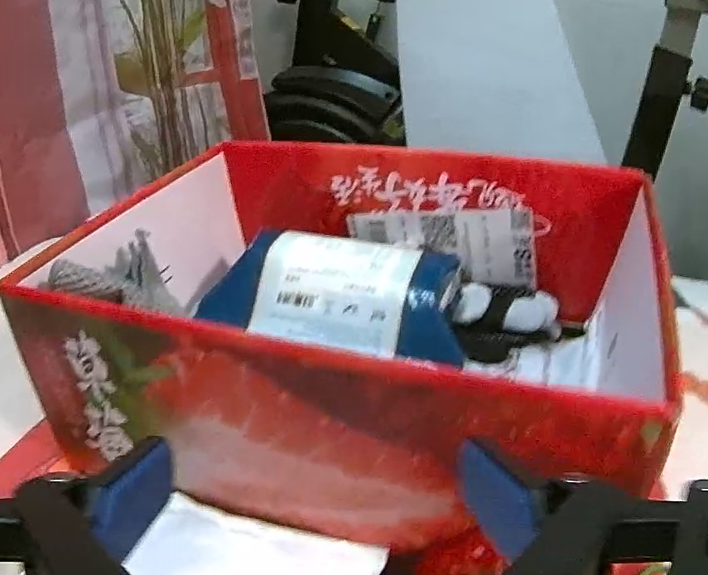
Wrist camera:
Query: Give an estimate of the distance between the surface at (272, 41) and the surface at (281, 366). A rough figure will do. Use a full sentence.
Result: Taking depth into account, the surface at (272, 41) and the surface at (281, 366) are 998 mm apart.
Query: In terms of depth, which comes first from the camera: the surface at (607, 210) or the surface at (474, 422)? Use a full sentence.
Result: Between the surface at (607, 210) and the surface at (474, 422), the one closer to the camera is the surface at (474, 422).
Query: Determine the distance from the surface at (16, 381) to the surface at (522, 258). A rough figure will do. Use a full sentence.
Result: As the crow flies, the surface at (16, 381) to the surface at (522, 258) is 379 mm.
